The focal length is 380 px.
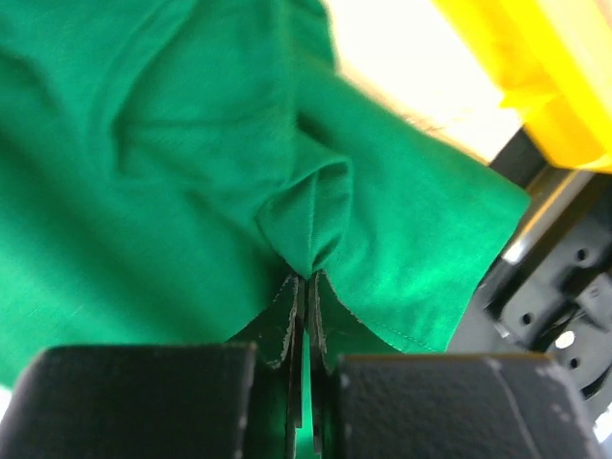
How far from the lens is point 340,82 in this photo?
0.146 meters

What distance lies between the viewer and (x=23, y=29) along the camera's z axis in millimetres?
129

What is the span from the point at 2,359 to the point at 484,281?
0.207 metres

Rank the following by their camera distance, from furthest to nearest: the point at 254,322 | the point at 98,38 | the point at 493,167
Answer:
the point at 493,167, the point at 98,38, the point at 254,322

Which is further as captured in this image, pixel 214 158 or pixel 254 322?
pixel 214 158

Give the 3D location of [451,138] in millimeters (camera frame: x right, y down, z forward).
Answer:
(64, -40, 166)

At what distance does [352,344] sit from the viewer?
0.078 metres

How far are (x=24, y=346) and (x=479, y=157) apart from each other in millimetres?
202

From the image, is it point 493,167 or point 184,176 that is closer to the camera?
point 184,176

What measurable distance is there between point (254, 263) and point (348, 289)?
38 millimetres

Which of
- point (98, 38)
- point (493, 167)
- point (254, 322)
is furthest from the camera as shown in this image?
point (493, 167)

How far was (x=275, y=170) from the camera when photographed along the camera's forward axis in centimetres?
13.8

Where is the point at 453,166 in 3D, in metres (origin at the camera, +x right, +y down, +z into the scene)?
(0.060, -0.026, 0.152)

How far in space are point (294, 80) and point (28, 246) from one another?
0.112 metres

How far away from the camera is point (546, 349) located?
180 mm

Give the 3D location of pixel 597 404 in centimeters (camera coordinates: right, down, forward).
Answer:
(15.9, 9.5, 20.1)

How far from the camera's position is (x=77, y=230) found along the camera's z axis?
0.459 feet

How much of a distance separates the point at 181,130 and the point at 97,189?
38 millimetres

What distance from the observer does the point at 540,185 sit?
0.176 meters

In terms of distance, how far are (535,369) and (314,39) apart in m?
0.144

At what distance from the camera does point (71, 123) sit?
5.37 inches

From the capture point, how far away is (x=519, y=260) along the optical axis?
7.10 inches

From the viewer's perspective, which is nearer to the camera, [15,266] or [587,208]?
[15,266]
